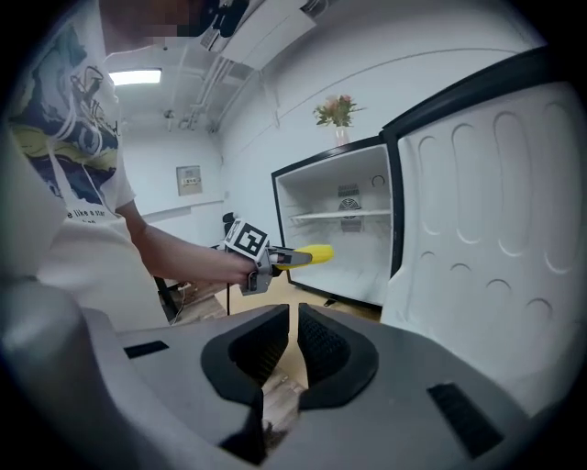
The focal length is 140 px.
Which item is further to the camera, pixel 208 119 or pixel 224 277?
pixel 208 119

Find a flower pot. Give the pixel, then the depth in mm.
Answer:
(337, 111), 399 mm

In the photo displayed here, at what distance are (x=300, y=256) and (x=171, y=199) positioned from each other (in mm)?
2660

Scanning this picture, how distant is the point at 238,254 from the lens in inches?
10.88

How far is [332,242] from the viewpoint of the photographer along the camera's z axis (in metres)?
0.625

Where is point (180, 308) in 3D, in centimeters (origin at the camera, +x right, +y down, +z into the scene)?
(-154.6, 99.7, 144.4)

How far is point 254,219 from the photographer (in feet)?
6.516

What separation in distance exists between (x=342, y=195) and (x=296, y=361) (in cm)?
56.2

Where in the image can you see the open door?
[486,230]

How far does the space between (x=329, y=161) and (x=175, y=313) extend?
2.311 metres

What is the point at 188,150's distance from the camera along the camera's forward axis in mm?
1937

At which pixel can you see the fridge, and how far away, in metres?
(341,225), 0.574 metres

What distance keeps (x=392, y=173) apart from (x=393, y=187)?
0.027m

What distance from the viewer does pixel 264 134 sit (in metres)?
1.451

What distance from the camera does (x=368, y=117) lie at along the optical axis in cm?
73.8

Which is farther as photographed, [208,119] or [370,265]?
[208,119]

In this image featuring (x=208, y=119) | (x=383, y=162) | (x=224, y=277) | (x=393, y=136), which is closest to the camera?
(x=393, y=136)

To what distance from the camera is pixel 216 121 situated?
6.579 ft

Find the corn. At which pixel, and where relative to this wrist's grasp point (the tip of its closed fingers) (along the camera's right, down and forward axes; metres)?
[314,254], offset (0.056, -0.004, 0.238)

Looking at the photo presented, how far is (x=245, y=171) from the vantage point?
187.1 centimetres

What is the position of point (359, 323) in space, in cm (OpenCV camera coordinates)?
(4.0, 5.4, 7.2)
